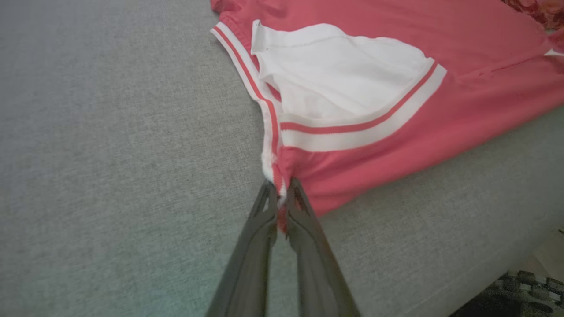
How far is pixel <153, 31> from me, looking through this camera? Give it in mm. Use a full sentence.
In this image, the depth of pixel <153, 31> is roughly 173mm.
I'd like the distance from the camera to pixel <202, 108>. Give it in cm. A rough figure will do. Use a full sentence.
The depth of pixel <202, 108> is 14cm.
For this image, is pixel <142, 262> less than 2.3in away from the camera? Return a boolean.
false
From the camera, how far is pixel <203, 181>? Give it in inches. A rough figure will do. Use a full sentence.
Pixel <203, 181> appears at a camera distance of 5in.
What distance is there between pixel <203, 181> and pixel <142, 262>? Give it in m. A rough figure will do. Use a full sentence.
The Euclidean distance from pixel <203, 181> to pixel <142, 262> measures 0.05m.
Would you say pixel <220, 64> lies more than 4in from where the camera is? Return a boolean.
true
